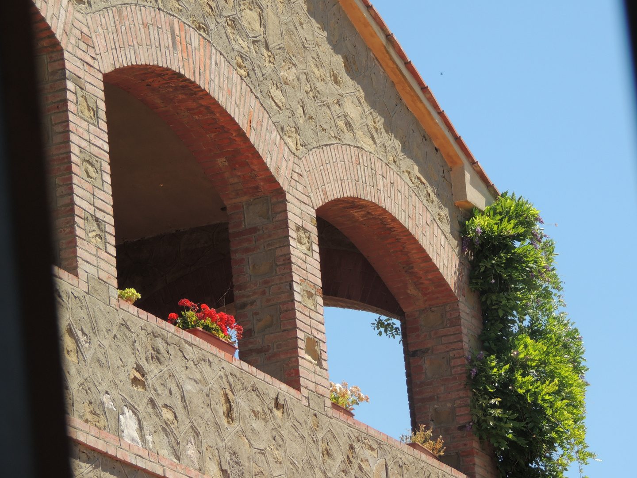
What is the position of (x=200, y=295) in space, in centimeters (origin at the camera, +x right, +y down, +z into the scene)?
(-140, 68, 2184)

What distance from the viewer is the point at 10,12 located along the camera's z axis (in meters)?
7.86

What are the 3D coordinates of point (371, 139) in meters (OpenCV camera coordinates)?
(0.52, -0.97, 18.00)

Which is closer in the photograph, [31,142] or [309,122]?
[31,142]

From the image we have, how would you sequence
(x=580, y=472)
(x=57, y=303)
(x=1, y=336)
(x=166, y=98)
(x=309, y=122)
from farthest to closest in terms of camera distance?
(x=580, y=472)
(x=309, y=122)
(x=166, y=98)
(x=57, y=303)
(x=1, y=336)

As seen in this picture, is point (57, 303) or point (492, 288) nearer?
point (57, 303)

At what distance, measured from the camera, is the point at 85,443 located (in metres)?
9.27

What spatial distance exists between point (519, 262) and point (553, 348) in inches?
41.5

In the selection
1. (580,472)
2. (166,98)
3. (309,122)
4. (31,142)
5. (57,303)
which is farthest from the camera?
(580,472)

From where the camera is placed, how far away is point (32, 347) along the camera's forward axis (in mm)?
5531

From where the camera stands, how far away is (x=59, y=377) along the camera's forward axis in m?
5.72

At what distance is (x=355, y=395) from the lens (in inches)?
647

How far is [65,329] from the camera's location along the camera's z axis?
9.59m

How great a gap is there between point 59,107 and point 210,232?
11452mm

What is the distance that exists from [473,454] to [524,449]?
79 centimetres

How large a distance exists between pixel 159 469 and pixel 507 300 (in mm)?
10507

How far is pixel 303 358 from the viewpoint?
1434 centimetres

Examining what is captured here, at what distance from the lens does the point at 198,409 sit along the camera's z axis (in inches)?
453

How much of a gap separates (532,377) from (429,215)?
203 centimetres

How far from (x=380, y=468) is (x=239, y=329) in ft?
7.38

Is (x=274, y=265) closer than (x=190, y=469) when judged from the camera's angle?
No

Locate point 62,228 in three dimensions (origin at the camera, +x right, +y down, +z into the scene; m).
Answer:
(-1.45, -0.06, 10.37)

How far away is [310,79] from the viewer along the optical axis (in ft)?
54.0
